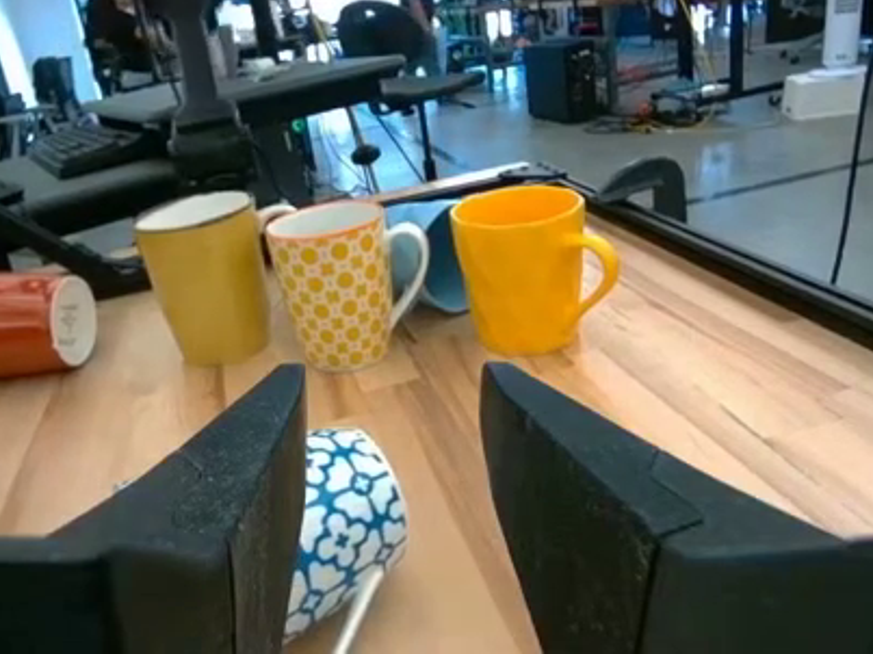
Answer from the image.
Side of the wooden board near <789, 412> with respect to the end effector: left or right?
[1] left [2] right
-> 2
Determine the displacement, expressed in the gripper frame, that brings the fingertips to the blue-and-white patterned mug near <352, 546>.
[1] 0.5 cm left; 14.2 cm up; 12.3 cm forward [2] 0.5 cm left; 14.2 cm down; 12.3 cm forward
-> 2
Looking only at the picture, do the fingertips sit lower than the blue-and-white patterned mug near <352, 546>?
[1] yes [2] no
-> 2
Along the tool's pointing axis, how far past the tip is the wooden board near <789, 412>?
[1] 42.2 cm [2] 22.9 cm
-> 2
